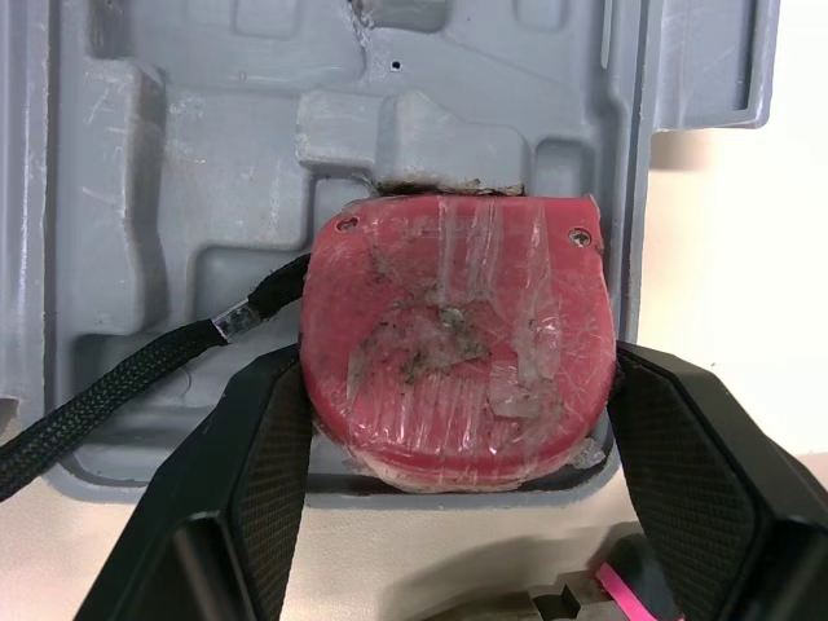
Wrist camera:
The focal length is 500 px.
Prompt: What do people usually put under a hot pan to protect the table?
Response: a trivet

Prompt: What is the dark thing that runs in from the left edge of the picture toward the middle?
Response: a black braided cord or strap

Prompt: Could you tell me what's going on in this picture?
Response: A worn, scuffed red object sits between two black gripper jaws over a grey moulded plastic tray, with a black braided cord at the left.

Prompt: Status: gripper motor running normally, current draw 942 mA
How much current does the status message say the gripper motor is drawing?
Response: 942 mA

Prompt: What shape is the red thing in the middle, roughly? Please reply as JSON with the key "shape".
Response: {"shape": "rounded, with a flatter top edge"}

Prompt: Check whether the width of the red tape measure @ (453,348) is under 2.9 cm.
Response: no

